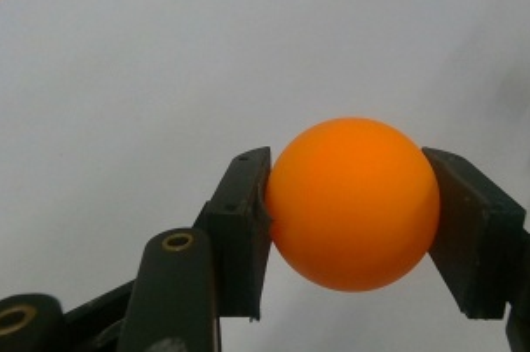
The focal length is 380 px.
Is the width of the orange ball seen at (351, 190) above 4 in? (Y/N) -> N
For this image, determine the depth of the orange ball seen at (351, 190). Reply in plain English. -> The camera's distance to the orange ball seen at (351, 190) comes out to 3.3 in.
